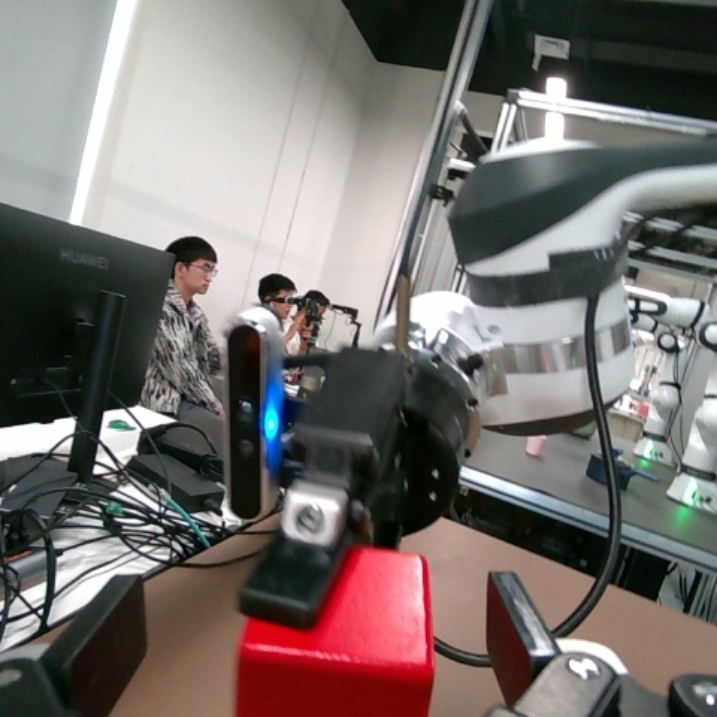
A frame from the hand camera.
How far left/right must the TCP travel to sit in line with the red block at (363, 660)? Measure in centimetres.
1.3 cm right
